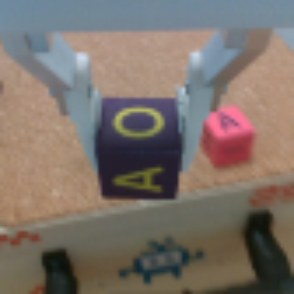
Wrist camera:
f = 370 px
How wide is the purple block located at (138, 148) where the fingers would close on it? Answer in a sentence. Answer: Side to side, the width of the purple block located at (138, 148) is about 4 cm.
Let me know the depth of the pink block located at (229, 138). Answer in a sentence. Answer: Seen from the camera, the pink block located at (229, 138) lies at a depth of 30 cm.
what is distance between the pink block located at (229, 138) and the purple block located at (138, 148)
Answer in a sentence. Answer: In the real scene, the pink block located at (229, 138) and the purple block located at (138, 148) are separated by 16 cm, point to point.
